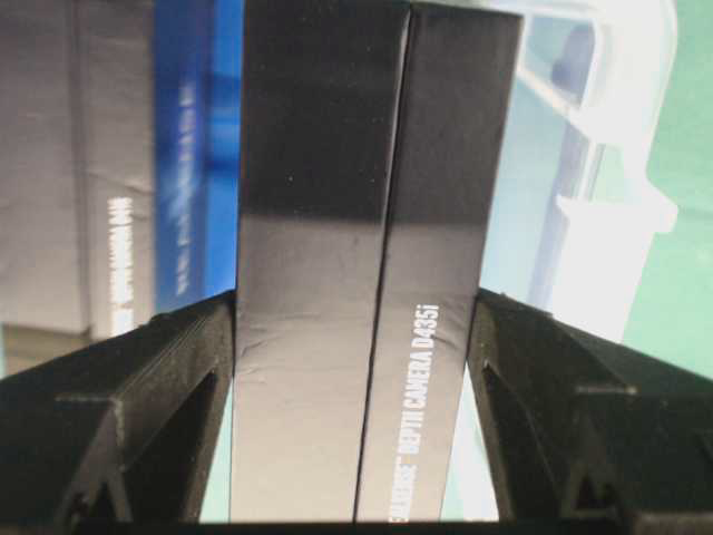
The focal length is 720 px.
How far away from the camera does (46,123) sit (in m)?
0.221

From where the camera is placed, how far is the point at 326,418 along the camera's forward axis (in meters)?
0.158

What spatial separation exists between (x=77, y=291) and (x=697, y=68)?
0.264 metres

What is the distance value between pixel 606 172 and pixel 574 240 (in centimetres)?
1.8

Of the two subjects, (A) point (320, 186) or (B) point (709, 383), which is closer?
(B) point (709, 383)

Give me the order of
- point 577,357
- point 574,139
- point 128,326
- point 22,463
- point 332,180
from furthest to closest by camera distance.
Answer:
1. point 128,326
2. point 574,139
3. point 332,180
4. point 577,357
5. point 22,463

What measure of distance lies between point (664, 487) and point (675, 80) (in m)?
0.276

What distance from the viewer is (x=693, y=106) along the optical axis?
314 mm

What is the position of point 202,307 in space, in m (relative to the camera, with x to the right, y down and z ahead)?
(-0.029, 0.006, 0.139)

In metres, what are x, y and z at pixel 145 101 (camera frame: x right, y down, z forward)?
(-0.062, -0.052, 0.216)

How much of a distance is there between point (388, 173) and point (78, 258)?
0.463ft

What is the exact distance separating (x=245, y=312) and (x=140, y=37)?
0.357 feet

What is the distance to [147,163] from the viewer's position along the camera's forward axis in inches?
8.82

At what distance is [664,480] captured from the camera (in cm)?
7.8

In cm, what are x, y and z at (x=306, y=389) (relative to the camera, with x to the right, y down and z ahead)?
(-1.0, 2.4, 15.4)

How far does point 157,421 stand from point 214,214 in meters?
0.217

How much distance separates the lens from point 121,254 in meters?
0.237

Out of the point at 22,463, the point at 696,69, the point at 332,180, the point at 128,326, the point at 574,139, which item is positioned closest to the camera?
the point at 22,463

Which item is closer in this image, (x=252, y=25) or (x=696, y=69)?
(x=252, y=25)

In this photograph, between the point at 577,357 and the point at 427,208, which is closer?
the point at 577,357

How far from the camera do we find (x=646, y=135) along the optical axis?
167mm

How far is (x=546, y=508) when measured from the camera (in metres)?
0.116

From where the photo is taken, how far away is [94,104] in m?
0.218
